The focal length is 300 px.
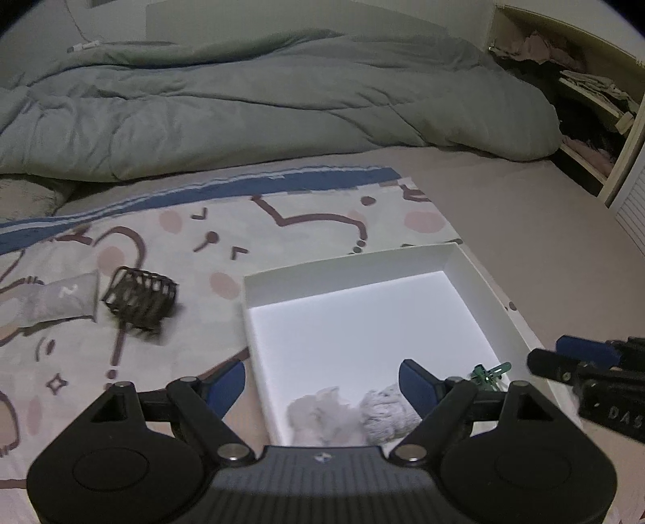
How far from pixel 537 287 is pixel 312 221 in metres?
0.387

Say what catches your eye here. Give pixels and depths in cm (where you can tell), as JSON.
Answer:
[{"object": "crumpled white cloth", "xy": [383, 411], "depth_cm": 22.6}, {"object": "dark wire basket", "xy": [139, 300]}, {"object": "white open box", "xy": [456, 262], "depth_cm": 36.2}, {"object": "green clip", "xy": [490, 373], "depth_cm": 27.5}, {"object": "grey duvet", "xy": [262, 109], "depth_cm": 51.0}, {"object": "small grey pouch", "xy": [48, 300]}]

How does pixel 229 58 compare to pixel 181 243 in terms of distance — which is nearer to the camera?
pixel 181 243

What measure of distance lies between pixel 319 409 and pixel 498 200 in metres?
0.607

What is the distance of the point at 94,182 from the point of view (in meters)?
0.486

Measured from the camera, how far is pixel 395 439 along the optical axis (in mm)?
225

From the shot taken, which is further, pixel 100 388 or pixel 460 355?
pixel 460 355

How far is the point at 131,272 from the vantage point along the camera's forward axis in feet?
0.951

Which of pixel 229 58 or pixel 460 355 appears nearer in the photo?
pixel 460 355

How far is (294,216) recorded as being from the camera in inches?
16.13

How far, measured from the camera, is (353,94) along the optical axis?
547 mm

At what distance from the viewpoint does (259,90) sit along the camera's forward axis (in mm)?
504

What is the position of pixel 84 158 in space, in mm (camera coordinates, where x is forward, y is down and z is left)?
(387, -254, 444)

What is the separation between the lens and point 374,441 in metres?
0.223

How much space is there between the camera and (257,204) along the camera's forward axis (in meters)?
0.408

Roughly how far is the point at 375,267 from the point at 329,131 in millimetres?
379

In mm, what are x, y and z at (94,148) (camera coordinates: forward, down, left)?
(393, -273, 428)

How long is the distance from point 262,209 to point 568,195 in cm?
93.1
